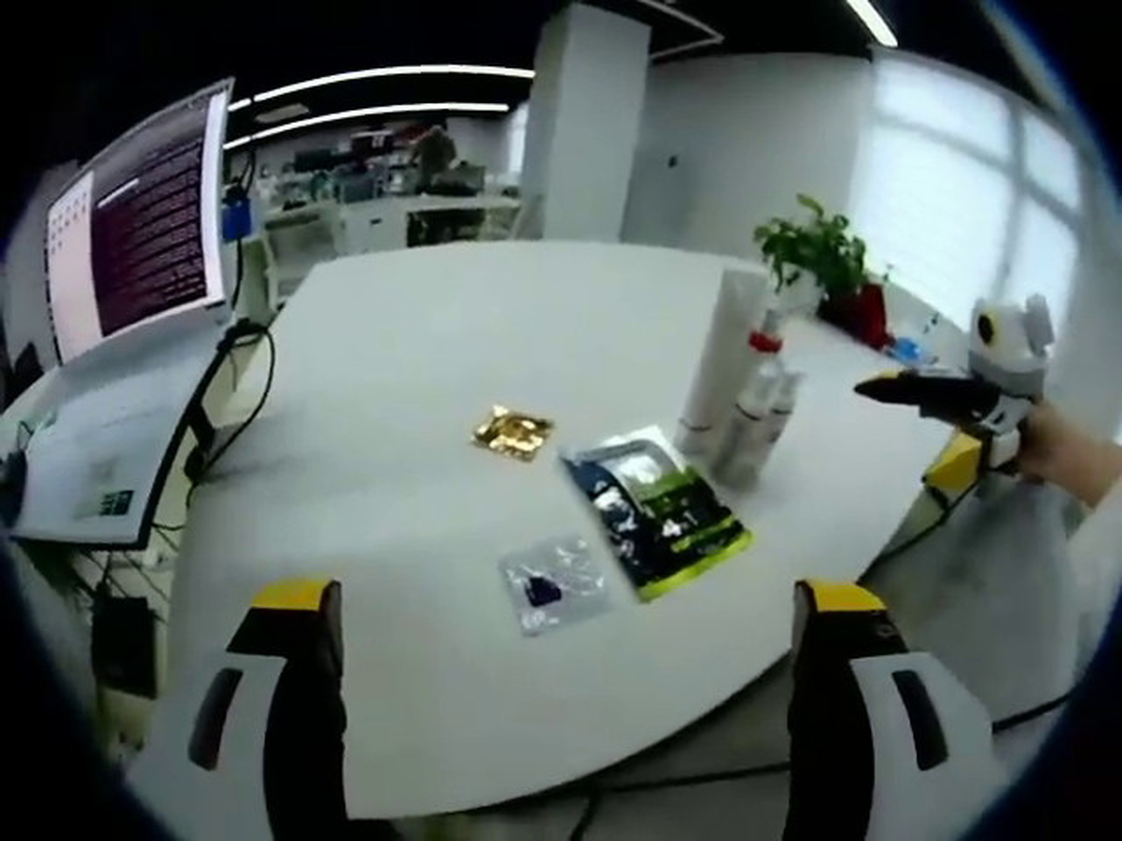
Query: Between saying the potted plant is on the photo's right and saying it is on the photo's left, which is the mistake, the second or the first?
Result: the second
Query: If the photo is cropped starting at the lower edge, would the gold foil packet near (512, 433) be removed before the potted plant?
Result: yes
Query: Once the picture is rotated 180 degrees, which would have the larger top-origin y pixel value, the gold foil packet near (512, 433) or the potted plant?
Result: the potted plant
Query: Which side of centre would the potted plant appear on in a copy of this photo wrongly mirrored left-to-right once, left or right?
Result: left
